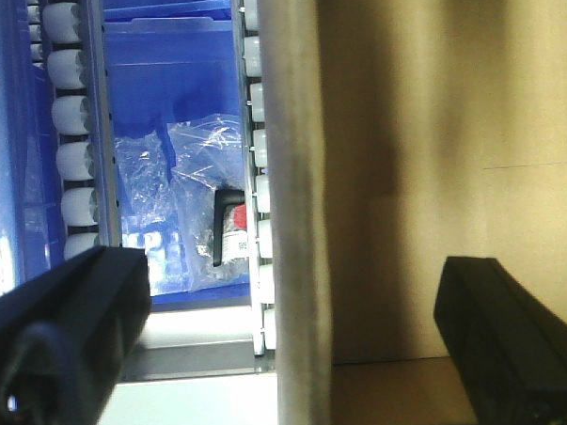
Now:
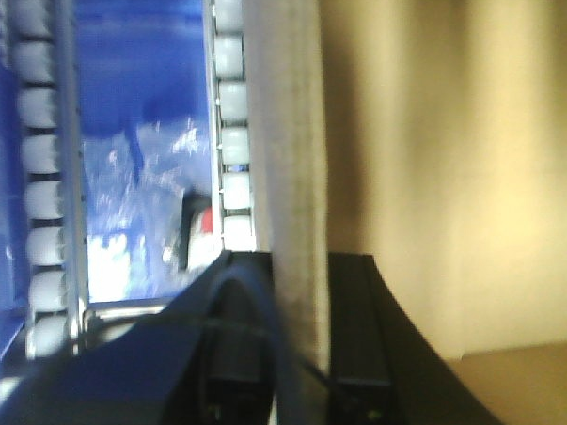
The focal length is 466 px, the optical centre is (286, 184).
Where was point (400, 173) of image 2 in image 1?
[440, 176]
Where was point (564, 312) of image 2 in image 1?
out of view
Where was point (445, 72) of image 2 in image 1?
[489, 67]
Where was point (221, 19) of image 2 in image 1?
[250, 20]
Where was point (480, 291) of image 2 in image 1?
hidden
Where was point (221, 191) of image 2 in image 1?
[254, 194]
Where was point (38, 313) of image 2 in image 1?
hidden
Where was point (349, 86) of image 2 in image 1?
[385, 86]
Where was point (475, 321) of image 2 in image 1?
hidden
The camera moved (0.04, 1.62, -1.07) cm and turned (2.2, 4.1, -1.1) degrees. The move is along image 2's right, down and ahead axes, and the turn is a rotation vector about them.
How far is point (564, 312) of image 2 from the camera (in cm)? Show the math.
In image 1: out of view, so can't triangulate
Depth by eye ≈ 34.5 cm
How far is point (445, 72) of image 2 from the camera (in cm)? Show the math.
In image 1: (489, 67)
Lens distortion: small
With the camera's turn undone = (489, 67) rotated by (-2.2, -4.1, 1.1) degrees = (451, 92)
Disparity in y = 92 − 72 = 20 px
Pixels from centre = 92 − 184 = -92 px
Depth = (focal length × move down − pixels from centre × move ahead) / disparity = (466 × 1.62 − (-92) × (-1.07)) / 20 = (754.92 − 98.44) / 20 = 656.48 / 20 = 32.8 cm
